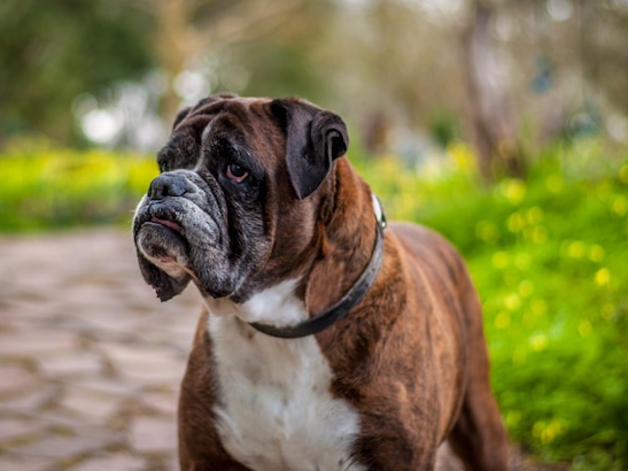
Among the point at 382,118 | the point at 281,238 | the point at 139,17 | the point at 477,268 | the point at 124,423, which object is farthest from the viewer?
the point at 382,118

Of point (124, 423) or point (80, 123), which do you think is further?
point (80, 123)

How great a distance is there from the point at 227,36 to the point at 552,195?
47.8 feet

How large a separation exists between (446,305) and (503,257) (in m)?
3.18

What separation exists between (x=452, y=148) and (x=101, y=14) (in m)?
12.9

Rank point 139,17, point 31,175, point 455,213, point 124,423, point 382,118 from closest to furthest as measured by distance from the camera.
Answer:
1. point 124,423
2. point 455,213
3. point 31,175
4. point 139,17
5. point 382,118

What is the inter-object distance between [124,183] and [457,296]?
32.9 ft

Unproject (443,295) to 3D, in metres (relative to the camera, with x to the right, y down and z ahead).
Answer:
(0.42, 0.20, 2.81)

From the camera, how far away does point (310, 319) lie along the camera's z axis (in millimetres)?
2321

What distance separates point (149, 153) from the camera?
57.0 ft

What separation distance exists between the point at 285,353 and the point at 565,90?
1540cm

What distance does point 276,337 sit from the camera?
2350 millimetres

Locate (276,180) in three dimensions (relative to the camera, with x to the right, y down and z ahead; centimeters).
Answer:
(-10, -14, 226)

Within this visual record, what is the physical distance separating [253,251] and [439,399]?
687 mm

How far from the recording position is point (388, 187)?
10.3m

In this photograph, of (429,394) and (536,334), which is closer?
(429,394)

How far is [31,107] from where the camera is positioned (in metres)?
19.3

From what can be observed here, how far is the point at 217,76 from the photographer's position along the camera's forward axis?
93.3 feet

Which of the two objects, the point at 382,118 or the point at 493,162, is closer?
the point at 493,162

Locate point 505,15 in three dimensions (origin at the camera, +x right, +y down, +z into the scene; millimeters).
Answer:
(3230, -3704, 14536)

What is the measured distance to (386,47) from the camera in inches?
1037

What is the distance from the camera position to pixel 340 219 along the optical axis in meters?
2.36

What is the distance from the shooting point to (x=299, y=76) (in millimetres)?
28731
